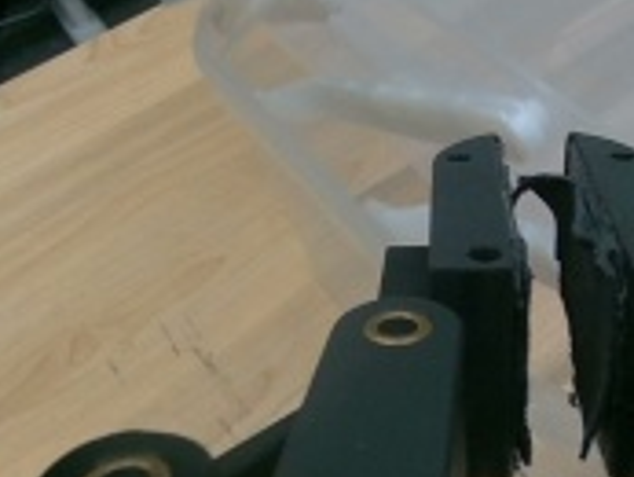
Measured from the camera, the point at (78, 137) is 39.2cm away.
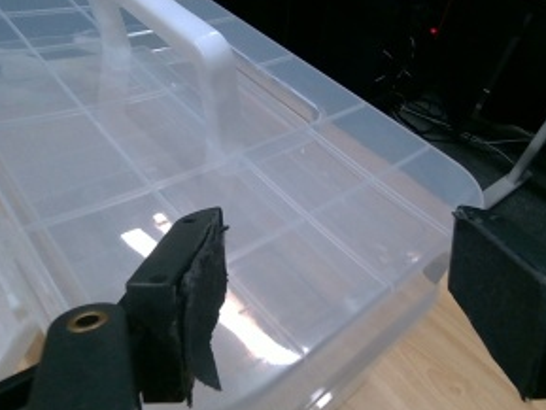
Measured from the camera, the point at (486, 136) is 178.5cm away.
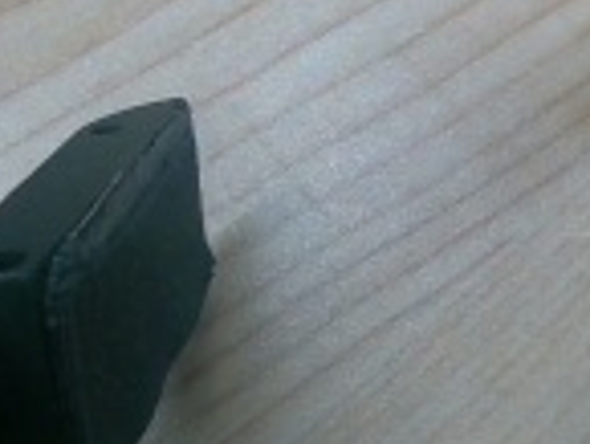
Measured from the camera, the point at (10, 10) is 13.1cm away.
